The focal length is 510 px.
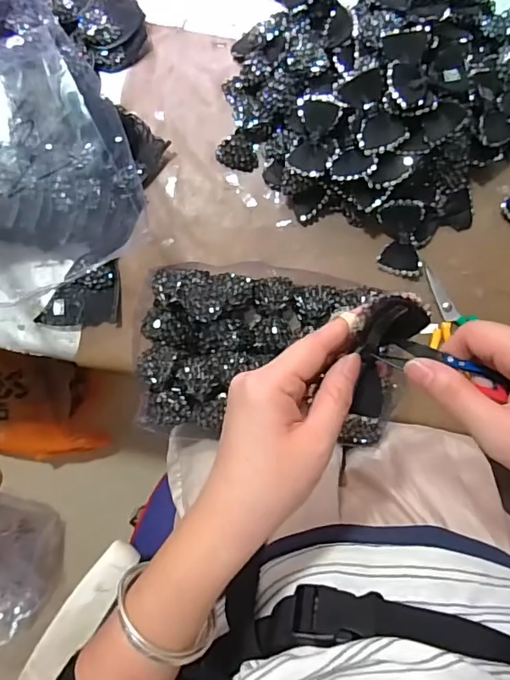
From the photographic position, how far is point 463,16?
0.585 meters

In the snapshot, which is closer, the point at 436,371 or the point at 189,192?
the point at 436,371

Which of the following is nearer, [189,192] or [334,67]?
[334,67]

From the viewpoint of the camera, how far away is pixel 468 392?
27.2 cm

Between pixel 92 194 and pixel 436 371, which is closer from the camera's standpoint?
pixel 436 371

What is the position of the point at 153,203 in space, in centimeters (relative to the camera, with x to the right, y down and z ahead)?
(-13.2, -17.8, 64.8)

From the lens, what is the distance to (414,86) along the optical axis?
0.528 meters

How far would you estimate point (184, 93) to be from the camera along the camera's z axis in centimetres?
65.1

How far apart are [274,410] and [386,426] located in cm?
35.9

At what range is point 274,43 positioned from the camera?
59.7 cm

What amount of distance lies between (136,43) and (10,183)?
25.1 cm

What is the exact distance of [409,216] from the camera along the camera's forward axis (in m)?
0.604

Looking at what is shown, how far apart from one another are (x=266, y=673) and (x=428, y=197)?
53.6 centimetres

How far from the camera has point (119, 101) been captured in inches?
25.45

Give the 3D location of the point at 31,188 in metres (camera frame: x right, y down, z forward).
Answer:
(-0.263, -0.180, 0.591)

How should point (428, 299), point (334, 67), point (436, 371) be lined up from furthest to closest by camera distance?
point (428, 299) → point (334, 67) → point (436, 371)

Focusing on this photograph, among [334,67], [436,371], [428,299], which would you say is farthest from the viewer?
[428,299]

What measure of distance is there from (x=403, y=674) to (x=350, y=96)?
531 mm

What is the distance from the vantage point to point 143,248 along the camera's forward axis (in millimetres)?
648

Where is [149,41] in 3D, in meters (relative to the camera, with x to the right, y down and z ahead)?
(-0.140, -0.394, 0.644)

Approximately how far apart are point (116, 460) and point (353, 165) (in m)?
1.196

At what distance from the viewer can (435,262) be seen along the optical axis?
0.639m

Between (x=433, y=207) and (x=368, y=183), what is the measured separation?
0.111m
